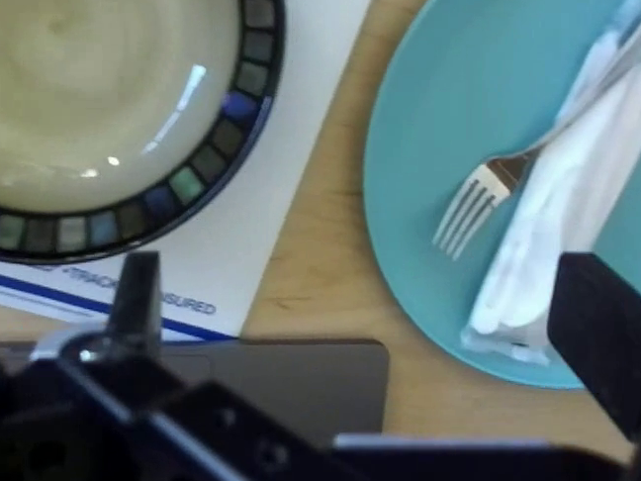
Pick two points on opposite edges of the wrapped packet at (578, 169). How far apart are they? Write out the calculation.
Actual size ≈ 4.8 cm
Endpoints: (539, 152), (623, 190)
Apparent size = √((623 − 539)² + (190 − 152)²) = 92 px
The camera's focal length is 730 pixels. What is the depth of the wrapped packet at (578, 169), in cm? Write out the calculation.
Distance from the camera = focal length × actual size / apparent size = 730 × 4.8 / 92 = 38.1 cm
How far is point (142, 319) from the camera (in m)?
0.128
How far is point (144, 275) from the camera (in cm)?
14.2
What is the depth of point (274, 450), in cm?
8.6
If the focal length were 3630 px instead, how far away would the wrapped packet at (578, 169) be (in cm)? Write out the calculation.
Distance from the camera = focal length × actual size / apparent size = 3630 × 4.8 / 92 = 189.4 cm
